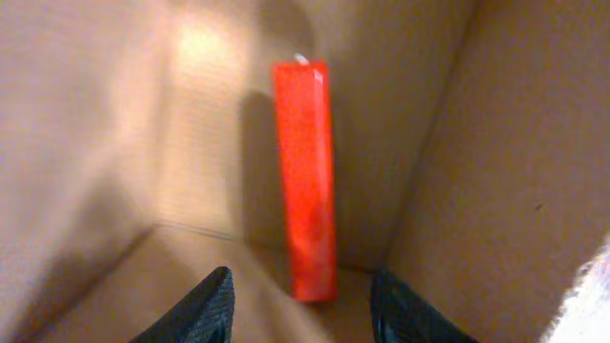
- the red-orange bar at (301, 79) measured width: 2 cm
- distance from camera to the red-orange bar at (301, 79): 12 cm
